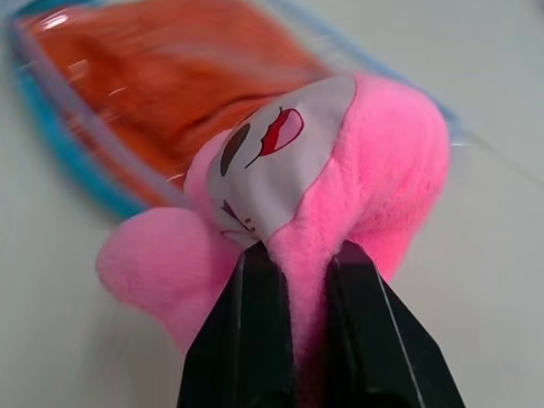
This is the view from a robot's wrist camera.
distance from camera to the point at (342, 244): 8 cm
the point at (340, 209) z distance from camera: 8 cm
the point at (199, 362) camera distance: 6 cm
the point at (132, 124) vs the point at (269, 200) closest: the point at (269, 200)
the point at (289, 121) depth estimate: 9 cm
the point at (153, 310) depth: 11 cm
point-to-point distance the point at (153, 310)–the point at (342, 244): 6 cm
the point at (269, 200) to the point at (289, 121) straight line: 2 cm
